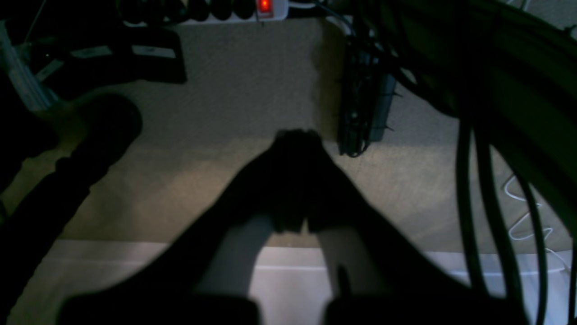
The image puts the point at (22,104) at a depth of 59.8 centimeters.
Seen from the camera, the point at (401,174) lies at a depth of 80.9 centimeters.
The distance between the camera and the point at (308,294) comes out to 94.9 centimeters.
